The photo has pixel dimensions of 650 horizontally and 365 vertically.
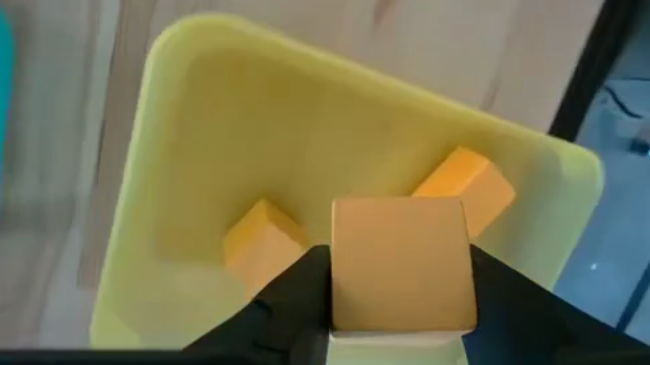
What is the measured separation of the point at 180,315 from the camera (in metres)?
0.229

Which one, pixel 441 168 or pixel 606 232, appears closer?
pixel 441 168

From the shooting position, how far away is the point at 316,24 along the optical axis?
199mm

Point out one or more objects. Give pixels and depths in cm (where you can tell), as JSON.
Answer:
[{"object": "cube", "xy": [261, 240], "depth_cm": 19.7}, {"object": "orange block", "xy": [404, 267], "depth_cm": 9.0}, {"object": "bar", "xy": [462, 189]}]

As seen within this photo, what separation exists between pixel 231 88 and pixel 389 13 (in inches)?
3.24

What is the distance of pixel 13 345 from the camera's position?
21.3 centimetres

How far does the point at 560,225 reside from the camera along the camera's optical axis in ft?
0.654

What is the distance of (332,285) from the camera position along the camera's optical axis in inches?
3.57

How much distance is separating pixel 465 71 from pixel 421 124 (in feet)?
0.118

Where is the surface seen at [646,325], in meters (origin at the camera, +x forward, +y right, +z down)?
(1.442, 1.153, 0.513)

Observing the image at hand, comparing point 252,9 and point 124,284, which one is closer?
point 252,9

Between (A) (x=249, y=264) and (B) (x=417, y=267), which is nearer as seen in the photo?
(B) (x=417, y=267)

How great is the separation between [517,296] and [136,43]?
6.93 inches

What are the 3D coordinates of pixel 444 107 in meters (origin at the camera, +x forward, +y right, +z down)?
(0.226, 0.064, -0.040)

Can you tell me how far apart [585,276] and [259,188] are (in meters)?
1.447

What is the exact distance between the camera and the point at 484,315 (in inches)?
3.15

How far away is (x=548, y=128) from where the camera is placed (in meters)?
0.247

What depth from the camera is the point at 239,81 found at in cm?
19.9
